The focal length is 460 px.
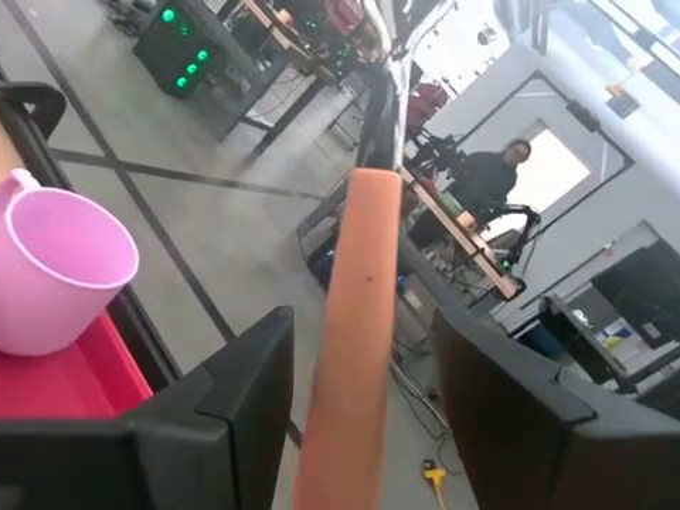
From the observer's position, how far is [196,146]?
117.15 inches

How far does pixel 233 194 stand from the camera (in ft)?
9.626

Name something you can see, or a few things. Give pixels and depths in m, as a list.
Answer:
- orange handle [359, 284]: 0.092 m
- pink cup [51, 276]: 0.256 m

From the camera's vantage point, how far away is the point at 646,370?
2.639 metres

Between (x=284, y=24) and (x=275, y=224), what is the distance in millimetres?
1473

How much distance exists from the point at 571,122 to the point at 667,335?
5.387 ft

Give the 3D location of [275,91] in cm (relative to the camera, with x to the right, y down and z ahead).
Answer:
(-53.9, -135.6, 374.4)

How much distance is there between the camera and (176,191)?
7.942 ft

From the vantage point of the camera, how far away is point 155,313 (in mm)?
1711

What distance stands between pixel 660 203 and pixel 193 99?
12.134 ft

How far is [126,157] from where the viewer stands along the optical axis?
2.266 metres

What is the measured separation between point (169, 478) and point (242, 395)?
0.023 metres

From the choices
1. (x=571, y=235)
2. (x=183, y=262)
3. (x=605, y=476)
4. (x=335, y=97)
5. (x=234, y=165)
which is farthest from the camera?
(x=335, y=97)

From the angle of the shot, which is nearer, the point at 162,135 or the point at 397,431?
the point at 397,431

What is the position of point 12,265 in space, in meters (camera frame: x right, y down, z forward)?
(-0.192, 0.006, 0.255)

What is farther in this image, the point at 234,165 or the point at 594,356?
the point at 234,165

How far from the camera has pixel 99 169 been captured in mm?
2041

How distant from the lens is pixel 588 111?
3.373 m
